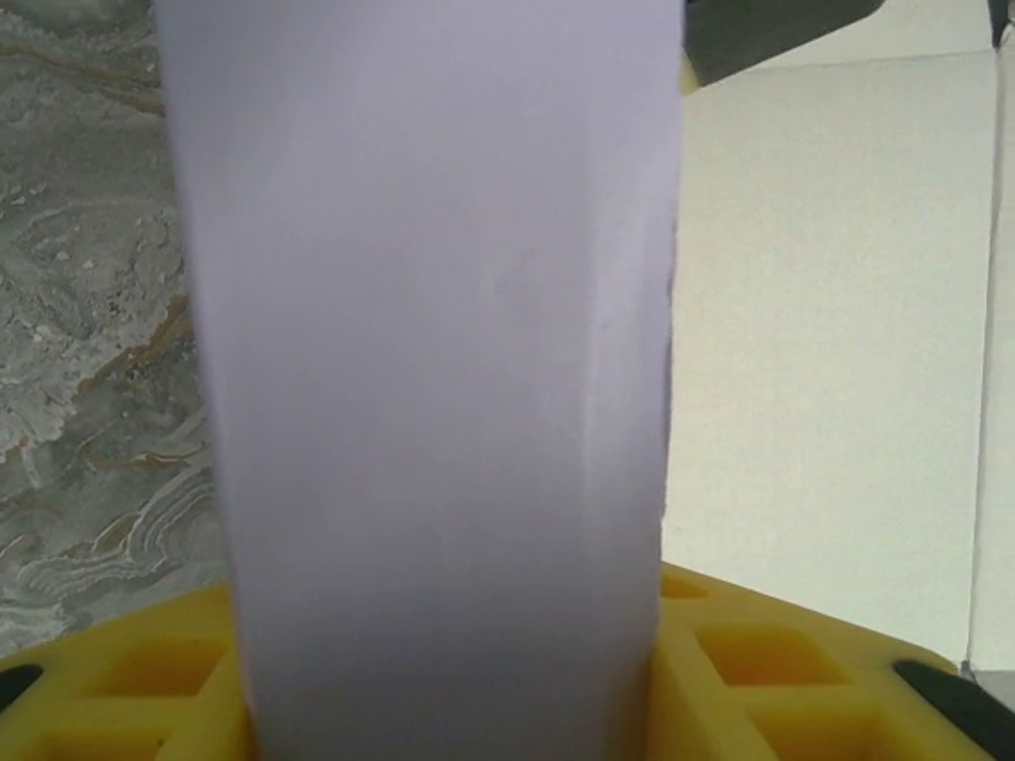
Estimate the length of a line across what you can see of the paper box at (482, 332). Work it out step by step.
True size: about 3.8 cm
Edge pixels: (197, 332), (671, 332)
Apparent size = 671 - 197 = 474 px
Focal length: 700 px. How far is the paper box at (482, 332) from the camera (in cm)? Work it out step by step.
Distance from the camera = focal length * true size / apparent size = 700 * 3.8 / 474 = 5.6 cm
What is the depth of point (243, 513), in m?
0.056
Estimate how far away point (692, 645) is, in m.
0.066
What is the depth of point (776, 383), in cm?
20.9
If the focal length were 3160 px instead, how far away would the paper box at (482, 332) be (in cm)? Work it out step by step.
Distance from the camera = focal length * true size / apparent size = 3160 * 3.8 / 474 = 25.3 cm
